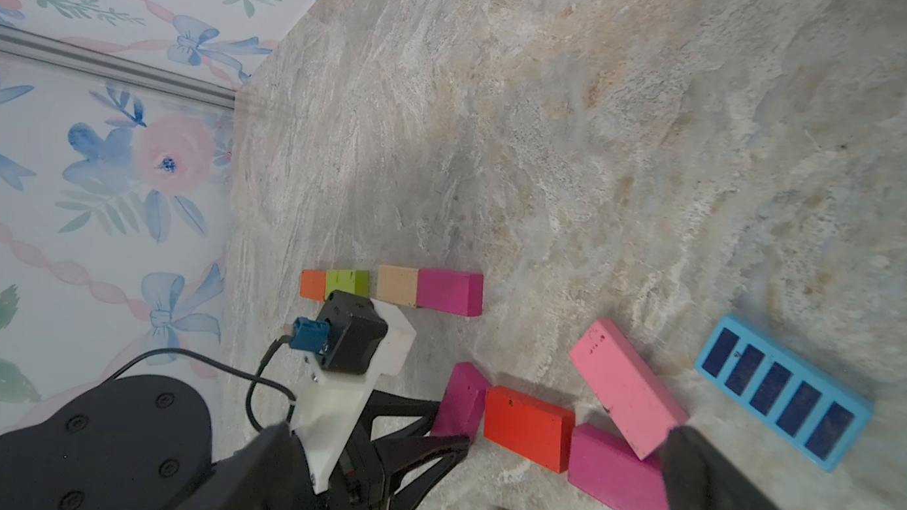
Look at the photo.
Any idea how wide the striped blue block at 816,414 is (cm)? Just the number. 3.0
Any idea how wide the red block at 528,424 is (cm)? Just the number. 3.4
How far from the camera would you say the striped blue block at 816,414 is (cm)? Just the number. 17.7
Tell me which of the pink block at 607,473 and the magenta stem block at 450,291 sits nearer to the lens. pink block
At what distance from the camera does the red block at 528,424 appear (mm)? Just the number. 270
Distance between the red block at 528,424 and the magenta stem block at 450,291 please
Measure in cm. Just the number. 10.5
